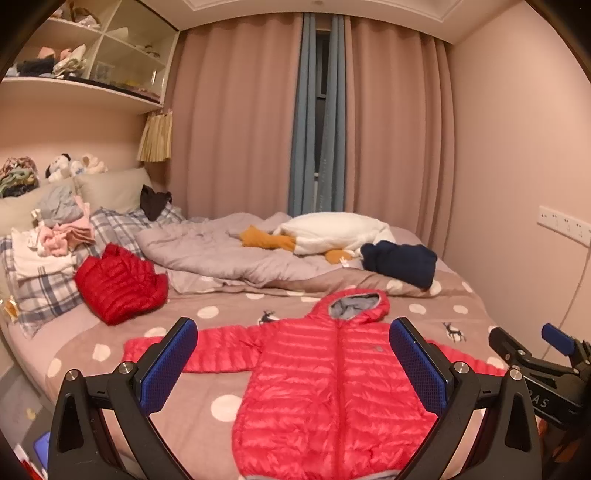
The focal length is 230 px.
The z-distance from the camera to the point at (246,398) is 38.5 cm.
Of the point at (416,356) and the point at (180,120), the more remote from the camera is the point at (180,120).
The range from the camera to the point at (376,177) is 150.0 cm.
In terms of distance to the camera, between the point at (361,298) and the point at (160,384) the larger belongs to the point at (361,298).
